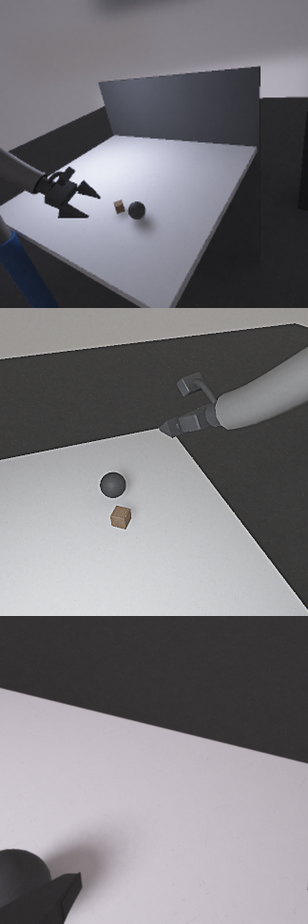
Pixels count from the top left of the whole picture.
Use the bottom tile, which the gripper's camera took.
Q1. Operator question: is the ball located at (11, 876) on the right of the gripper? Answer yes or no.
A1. no

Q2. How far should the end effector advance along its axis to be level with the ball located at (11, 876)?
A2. The ball located at (11, 876): 105 mm.

